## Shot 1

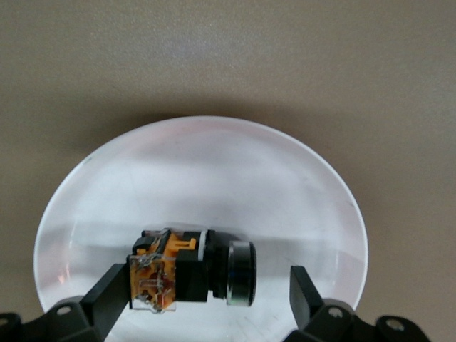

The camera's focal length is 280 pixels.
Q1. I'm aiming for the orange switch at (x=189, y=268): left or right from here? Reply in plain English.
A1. left

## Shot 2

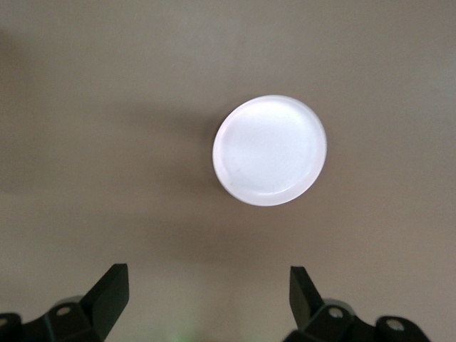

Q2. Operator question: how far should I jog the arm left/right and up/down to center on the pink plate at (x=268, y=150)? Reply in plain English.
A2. You'd go 80 mm to the right and 60 mm up.

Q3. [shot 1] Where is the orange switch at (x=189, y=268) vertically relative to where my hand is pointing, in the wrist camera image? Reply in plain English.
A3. Roughly 13 mm up.

